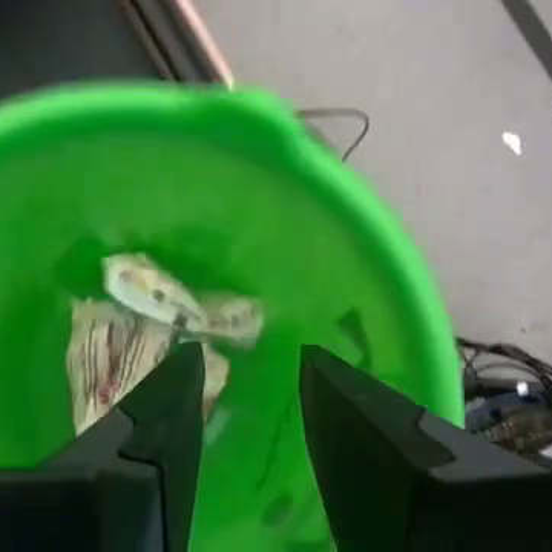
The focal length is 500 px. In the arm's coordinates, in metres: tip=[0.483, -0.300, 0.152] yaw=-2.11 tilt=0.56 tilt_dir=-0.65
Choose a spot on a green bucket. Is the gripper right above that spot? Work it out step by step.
Green bucket: pixel (92, 170)
Going straight down, the gripper lands at: (211, 372)
Offset right in the image ≈ -0.044 m
Offset up in the image ≈ 0.059 m
Image right, in the arm's axes = (cos(yaw), sin(yaw)) = (cos(-2.11), sin(-2.11)) = (-0.513, -0.858)
Image up, in the arm's axes = (-sin(yaw), cos(yaw)) = (0.858, -0.513)
Move = offset right × image right + offset up × image up = -0.044 × (-0.513, -0.858) + 0.059 × (0.858, -0.513) = (0.073, 0.007) m
Goal = tip + move = (0.483, -0.300) + (0.073, 0.007) = (0.556, -0.293) m
Distance to move = √(0.073² + 0.007²) = 0.073 m
Lined up (within 0.02 m)? 0.073 ≥ 0.02, so no
